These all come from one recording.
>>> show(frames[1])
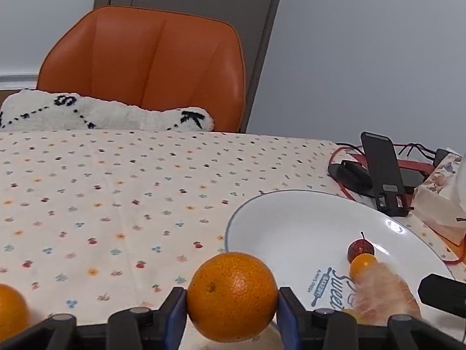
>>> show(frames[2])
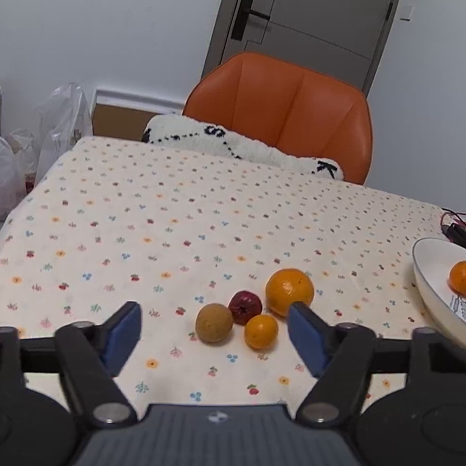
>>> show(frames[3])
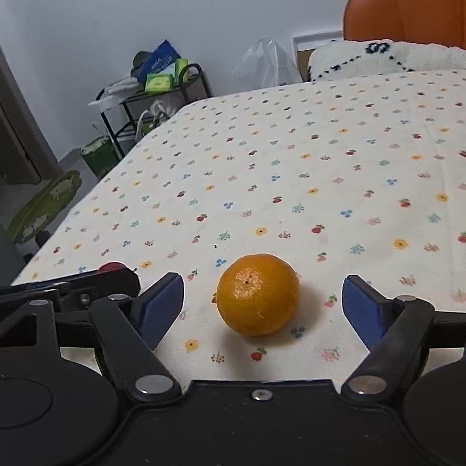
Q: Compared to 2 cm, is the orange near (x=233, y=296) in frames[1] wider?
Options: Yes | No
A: Yes
